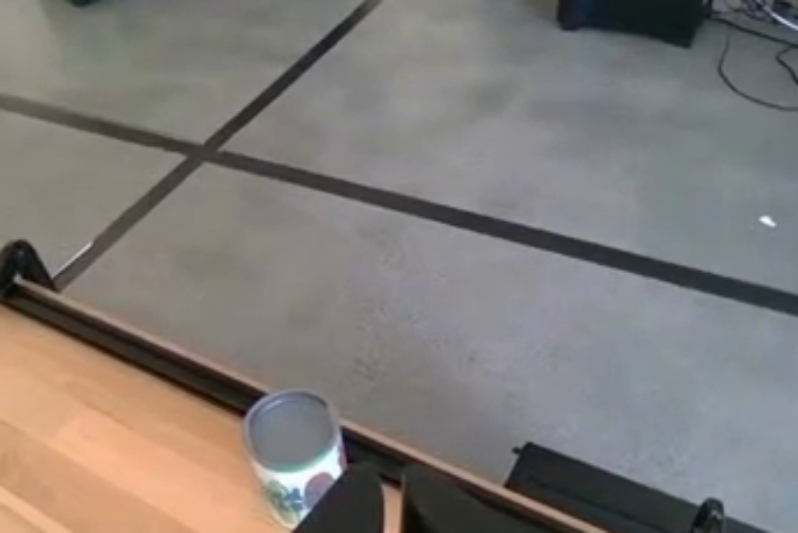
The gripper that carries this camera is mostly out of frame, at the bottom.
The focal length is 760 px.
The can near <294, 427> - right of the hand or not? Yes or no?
No

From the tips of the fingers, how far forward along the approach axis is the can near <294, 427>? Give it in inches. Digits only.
14.1

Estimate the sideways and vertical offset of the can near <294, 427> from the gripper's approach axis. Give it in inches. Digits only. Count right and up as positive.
(-1.0, -5.9)

